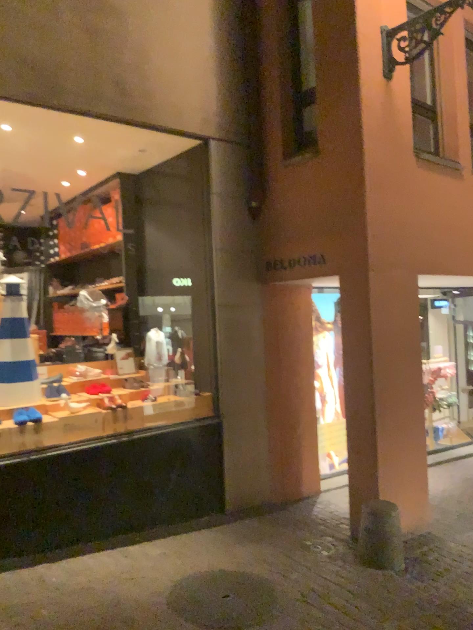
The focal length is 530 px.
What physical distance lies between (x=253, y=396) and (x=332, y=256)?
1.52 m

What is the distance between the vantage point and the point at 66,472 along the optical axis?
3904mm

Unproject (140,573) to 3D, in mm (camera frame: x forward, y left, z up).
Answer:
(3443, 617, -1723)

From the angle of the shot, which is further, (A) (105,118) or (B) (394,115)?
(B) (394,115)

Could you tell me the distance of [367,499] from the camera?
4195 mm

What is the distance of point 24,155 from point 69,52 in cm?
120

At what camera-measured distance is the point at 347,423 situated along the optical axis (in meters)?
4.24

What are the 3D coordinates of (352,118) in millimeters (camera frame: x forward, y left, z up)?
(4148, -914, 1487)

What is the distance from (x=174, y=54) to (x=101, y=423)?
314 centimetres

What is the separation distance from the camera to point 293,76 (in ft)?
15.2

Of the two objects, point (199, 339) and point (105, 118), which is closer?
point (105, 118)

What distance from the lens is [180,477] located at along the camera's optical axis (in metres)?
4.53

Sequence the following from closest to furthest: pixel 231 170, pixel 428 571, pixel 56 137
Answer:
pixel 428 571, pixel 56 137, pixel 231 170

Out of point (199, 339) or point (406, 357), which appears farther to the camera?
point (199, 339)

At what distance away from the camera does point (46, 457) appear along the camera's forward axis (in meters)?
3.81

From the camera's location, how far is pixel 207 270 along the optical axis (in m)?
4.74

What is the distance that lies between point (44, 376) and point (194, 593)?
2160 millimetres

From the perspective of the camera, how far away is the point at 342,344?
4203 millimetres

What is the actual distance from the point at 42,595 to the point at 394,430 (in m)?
2.81

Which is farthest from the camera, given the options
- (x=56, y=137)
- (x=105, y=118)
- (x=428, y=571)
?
(x=56, y=137)

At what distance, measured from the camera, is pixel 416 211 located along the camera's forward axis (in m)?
4.52

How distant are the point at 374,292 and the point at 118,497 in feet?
8.54

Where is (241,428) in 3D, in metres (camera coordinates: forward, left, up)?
(4.87, -0.05, -1.10)
